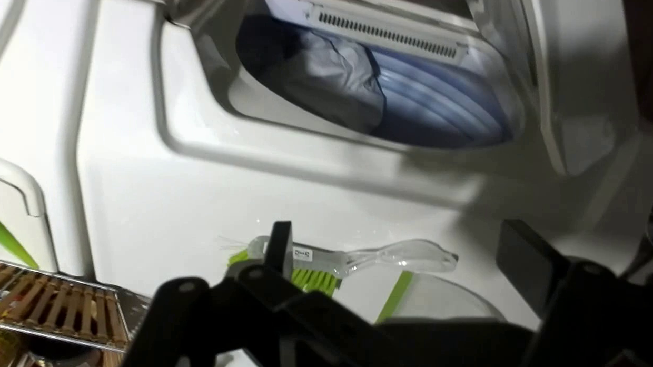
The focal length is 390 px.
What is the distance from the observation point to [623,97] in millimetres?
378

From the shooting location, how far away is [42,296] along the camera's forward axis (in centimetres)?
45.3

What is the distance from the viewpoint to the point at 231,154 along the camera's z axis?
0.426 m

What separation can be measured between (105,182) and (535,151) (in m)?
0.499

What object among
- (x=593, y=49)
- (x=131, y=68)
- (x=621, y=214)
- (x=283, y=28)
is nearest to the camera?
(x=593, y=49)

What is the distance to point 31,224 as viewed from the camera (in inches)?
17.14

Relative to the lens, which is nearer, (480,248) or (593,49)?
(593,49)

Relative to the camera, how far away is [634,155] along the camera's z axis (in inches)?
16.40

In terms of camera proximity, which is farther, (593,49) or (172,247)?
(172,247)

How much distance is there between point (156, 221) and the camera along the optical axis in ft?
1.484

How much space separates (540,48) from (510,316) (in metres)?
0.405

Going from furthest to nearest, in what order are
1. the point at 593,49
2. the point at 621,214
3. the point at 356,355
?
the point at 621,214 → the point at 593,49 → the point at 356,355

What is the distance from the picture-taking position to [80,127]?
39.3 centimetres

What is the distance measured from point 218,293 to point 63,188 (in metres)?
0.396

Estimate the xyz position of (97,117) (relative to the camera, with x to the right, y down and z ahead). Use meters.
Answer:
(-0.232, -0.067, 0.392)

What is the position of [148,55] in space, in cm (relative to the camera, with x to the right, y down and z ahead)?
(-18.1, -13.1, 39.4)

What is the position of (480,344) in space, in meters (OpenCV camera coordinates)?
(0.035, 0.037, 0.087)

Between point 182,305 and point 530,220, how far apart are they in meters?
0.458

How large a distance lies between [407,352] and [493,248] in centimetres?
45.5

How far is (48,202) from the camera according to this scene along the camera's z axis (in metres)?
0.426

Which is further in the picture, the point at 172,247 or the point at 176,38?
the point at 172,247

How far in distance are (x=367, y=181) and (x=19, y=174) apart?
1.205 feet

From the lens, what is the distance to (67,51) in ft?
1.241
